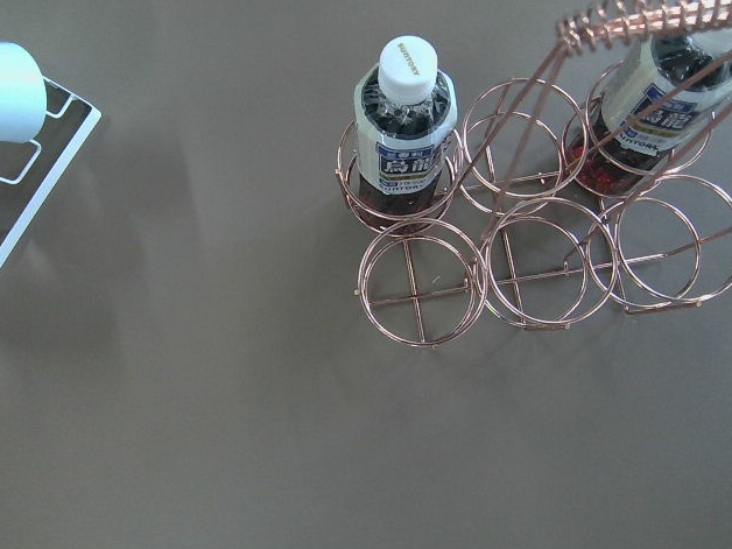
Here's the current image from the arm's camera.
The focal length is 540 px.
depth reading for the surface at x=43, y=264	49.8 cm
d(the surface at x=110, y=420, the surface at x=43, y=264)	15.6 cm
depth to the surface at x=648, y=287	46.8 cm
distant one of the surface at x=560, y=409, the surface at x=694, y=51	the surface at x=560, y=409
